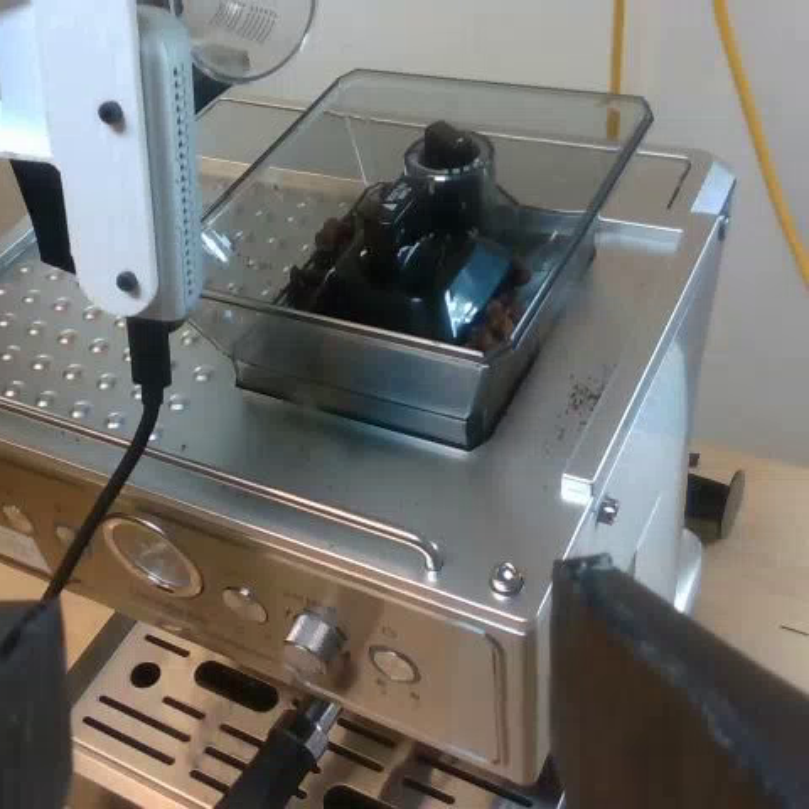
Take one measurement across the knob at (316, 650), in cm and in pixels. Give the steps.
True size ~ 1.9 cm
Endpoints: (289, 632), (332, 661)
Size in the image = sqrt((332 - 289)**2 + (661 - 632)**2) = 52 px
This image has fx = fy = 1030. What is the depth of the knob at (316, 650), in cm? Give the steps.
Depth = focal length * true size / size in the image = 1030 * 1.9 / 52 = 37.6 cm
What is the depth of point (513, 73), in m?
1.205
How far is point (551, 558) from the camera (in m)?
0.321
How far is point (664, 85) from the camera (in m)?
1.114
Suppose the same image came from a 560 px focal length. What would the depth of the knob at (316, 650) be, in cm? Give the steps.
Depth = focal length * true size / size in the image = 560 * 1.9 / 52 = 20.5 cm
